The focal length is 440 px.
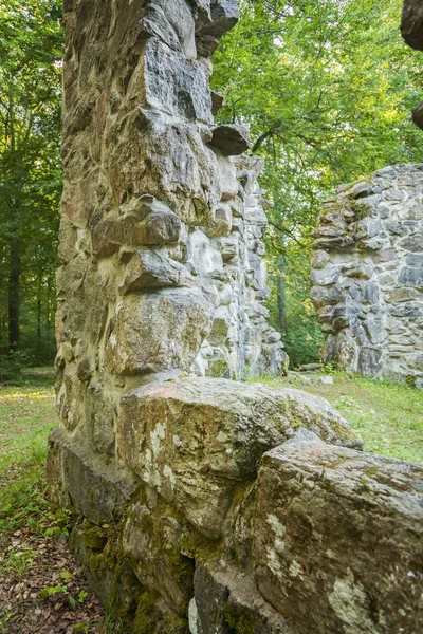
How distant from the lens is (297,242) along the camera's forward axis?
1265 cm

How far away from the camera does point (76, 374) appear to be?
2637 millimetres

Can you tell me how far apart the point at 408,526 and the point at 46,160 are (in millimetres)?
10892

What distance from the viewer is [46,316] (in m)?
16.1

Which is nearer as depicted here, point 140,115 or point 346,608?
point 346,608

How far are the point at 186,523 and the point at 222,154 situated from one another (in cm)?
226

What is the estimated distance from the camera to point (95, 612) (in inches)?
71.7

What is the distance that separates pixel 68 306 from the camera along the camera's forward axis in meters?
2.84

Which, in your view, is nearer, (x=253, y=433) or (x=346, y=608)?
(x=346, y=608)

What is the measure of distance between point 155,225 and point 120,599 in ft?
5.05

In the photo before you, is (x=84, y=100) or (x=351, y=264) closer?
(x=84, y=100)

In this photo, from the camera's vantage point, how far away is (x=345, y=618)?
0.86m

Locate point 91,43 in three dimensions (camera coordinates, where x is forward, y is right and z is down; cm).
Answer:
(280, -77, -175)

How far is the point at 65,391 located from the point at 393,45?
10780mm

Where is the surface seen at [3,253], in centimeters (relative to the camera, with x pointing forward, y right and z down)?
(1205, -572, -176)

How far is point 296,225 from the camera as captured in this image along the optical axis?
40.0 feet

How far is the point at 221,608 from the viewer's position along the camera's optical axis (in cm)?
114

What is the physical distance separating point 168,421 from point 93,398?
0.92 metres

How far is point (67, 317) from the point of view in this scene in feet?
9.30

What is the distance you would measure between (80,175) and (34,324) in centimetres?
1243

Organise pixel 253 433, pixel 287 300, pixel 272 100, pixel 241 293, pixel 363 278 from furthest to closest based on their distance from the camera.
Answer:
1. pixel 287 300
2. pixel 272 100
3. pixel 363 278
4. pixel 241 293
5. pixel 253 433

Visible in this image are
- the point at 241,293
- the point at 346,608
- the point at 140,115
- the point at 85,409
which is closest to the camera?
the point at 346,608

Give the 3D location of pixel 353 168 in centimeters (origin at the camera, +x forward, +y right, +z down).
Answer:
(1022, 332, -347)
